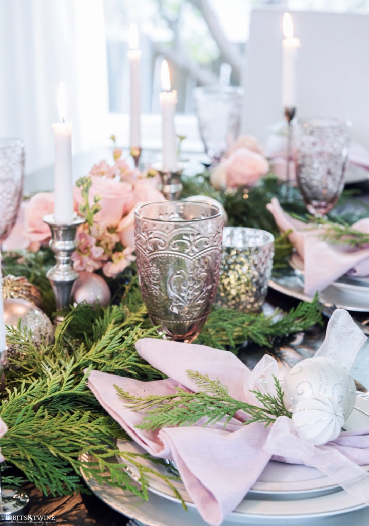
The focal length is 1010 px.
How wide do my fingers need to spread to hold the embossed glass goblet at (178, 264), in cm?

approximately 8.1 cm

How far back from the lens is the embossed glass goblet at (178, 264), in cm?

approximately 98.7 cm

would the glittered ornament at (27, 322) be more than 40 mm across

yes

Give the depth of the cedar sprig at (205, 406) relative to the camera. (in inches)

approximately 35.0 in

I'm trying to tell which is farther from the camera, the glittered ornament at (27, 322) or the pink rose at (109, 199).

the pink rose

